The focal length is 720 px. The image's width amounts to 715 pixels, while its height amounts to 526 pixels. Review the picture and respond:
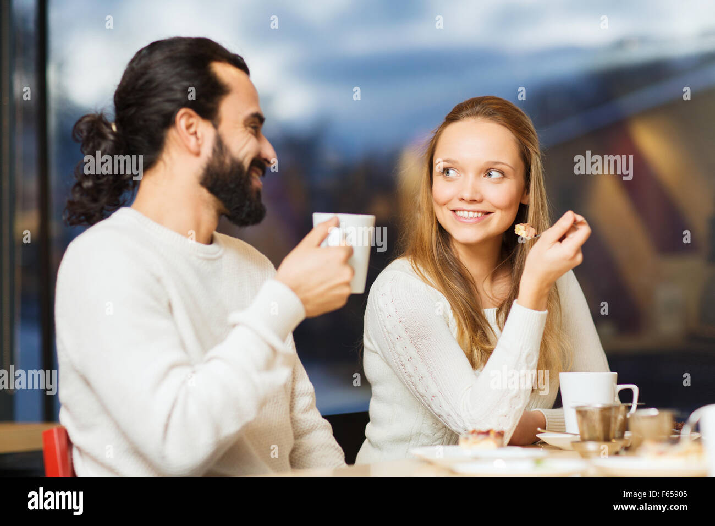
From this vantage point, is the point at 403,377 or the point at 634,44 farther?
the point at 634,44

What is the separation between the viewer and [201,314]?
130 centimetres

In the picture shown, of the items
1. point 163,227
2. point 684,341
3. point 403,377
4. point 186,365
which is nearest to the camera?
point 186,365

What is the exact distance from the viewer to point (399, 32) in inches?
188

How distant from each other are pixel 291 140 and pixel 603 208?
7.11 feet

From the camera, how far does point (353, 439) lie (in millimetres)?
2066

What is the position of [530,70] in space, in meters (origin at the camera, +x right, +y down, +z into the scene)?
(1.19, -1.33, 4.94)

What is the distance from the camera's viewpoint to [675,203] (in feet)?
15.5

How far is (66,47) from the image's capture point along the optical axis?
13.1ft

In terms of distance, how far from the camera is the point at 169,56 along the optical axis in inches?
54.1

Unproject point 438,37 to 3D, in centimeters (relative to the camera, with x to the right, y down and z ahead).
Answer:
(55, -152, 485)

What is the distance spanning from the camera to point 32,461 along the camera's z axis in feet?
9.11

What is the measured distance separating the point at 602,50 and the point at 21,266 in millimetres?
3959

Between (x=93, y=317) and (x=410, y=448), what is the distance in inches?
34.7

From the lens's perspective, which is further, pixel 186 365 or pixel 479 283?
pixel 479 283

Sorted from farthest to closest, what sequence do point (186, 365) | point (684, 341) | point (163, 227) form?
point (684, 341) > point (163, 227) > point (186, 365)

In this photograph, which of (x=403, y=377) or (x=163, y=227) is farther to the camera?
(x=403, y=377)

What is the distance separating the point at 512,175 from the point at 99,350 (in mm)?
1159

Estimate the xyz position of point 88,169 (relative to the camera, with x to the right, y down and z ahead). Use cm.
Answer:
(-55, -19, 147)

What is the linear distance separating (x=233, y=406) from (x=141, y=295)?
23 cm

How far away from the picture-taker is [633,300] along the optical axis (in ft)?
15.8

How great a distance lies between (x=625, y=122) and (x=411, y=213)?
345 centimetres

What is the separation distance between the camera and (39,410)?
378 cm
